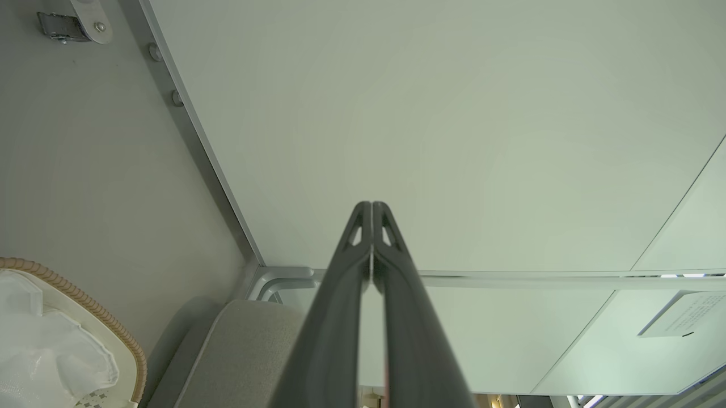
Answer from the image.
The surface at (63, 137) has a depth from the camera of 40 cm.
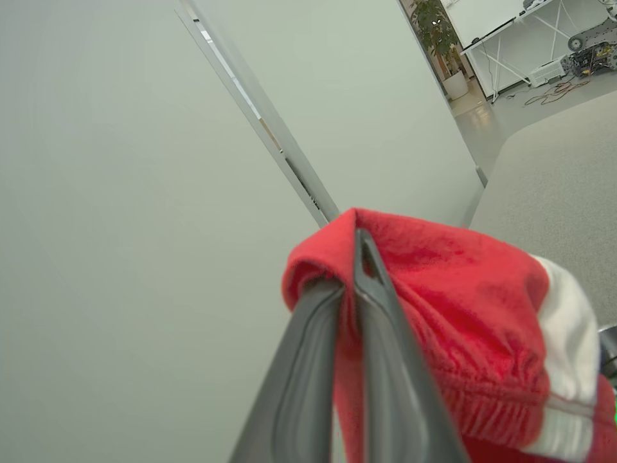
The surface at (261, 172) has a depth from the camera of 69 cm.
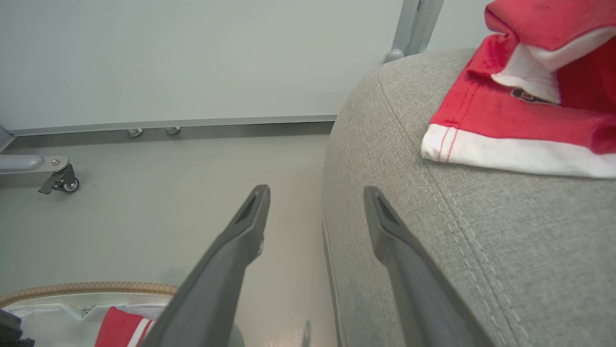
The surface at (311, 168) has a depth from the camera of 58 cm.
